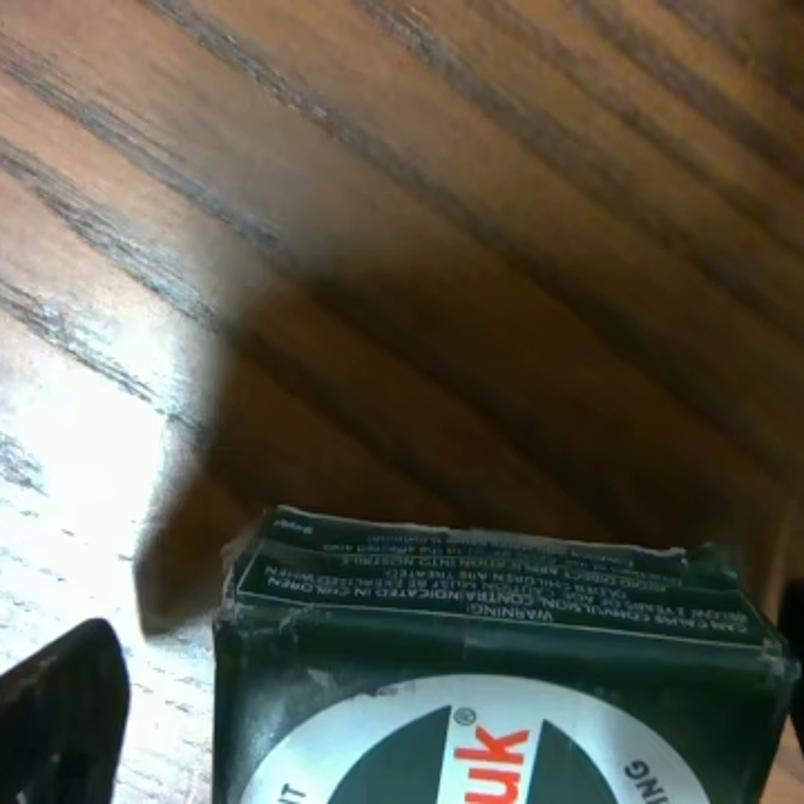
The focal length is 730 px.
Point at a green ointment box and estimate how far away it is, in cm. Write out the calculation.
Pixel: (461, 666)
Opposite edges: (217, 655), (789, 655)
Apparent span = 789 - 217 = 572 px
Actual span ≈ 5.8 cm
Depth = focal length × actual span / apparent span = 730 × 5.8 / 572 = 7.4 cm
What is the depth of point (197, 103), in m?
0.081
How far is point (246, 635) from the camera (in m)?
0.072
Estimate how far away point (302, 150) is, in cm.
8.3
